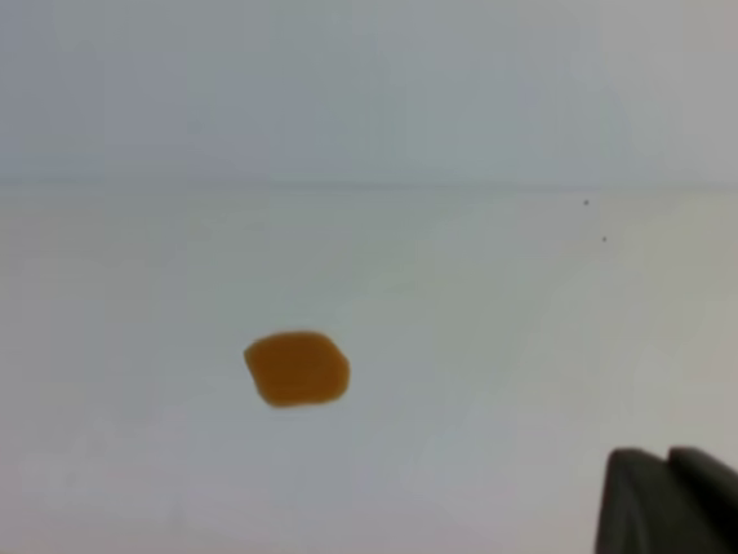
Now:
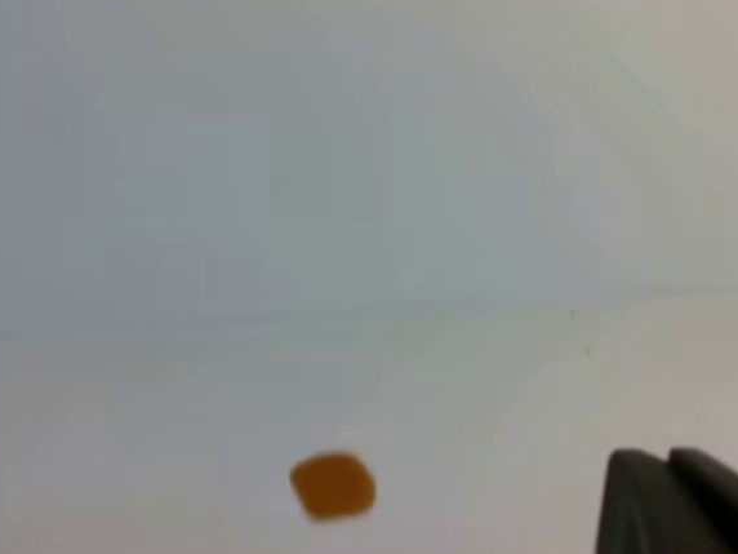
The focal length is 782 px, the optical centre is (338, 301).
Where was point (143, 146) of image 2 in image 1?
out of view
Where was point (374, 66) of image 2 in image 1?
out of view
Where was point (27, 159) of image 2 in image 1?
out of view
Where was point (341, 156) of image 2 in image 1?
out of view
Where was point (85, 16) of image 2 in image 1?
out of view
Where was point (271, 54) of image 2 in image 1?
out of view
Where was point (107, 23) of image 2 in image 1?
out of view
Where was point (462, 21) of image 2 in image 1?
out of view
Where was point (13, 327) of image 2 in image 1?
out of view
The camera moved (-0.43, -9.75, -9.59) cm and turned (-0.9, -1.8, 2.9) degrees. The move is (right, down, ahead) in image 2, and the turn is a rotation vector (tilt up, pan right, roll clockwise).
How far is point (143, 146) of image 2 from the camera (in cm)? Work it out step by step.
Same point in image 1: out of view, so can't triangulate
Depth by eye ≈ 66.8 cm
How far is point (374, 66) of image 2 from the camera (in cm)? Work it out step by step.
Same point in image 1: out of view, so can't triangulate
Depth by eye ≈ 65.9 cm
